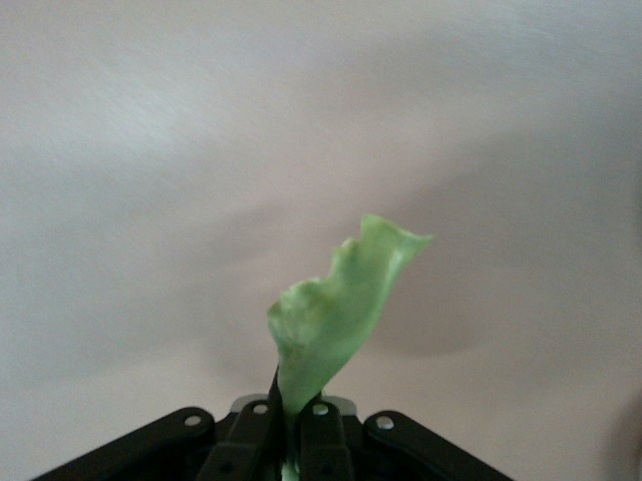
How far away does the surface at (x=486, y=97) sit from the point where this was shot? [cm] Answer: 20.6 centimetres.
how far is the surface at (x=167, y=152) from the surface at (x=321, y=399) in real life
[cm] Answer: 16.2 centimetres.
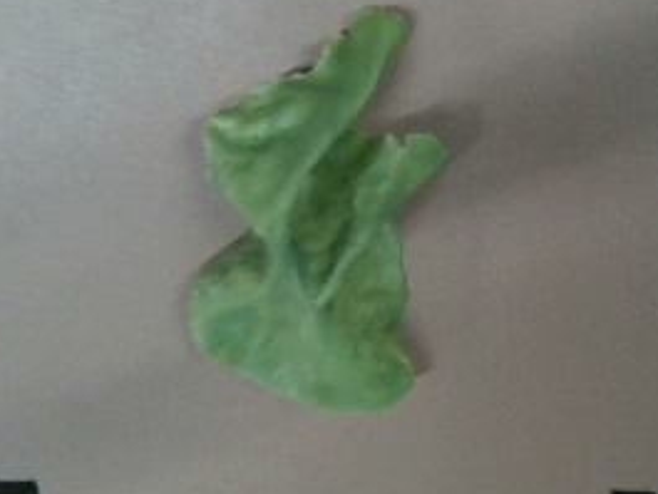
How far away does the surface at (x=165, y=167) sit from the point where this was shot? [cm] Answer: 30.7 centimetres.
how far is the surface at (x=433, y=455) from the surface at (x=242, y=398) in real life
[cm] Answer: 6.8 centimetres.
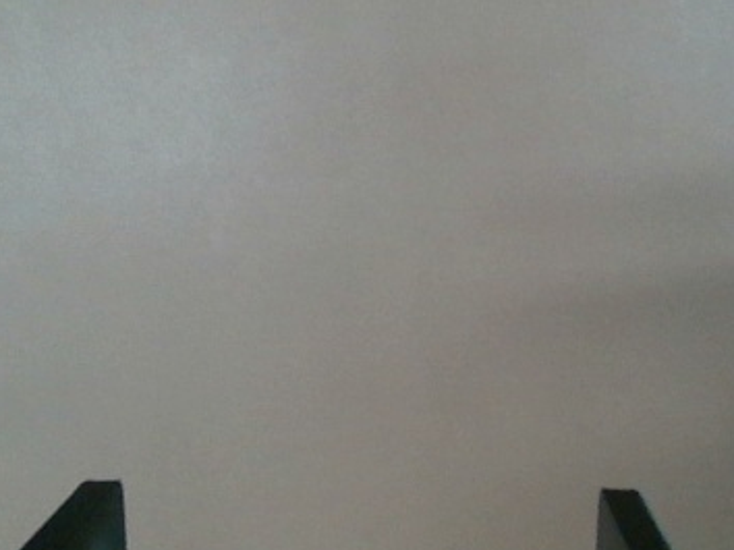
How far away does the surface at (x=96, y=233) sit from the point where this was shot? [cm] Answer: 61.3 centimetres.
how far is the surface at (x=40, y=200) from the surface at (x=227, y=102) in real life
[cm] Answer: 15.8 centimetres.
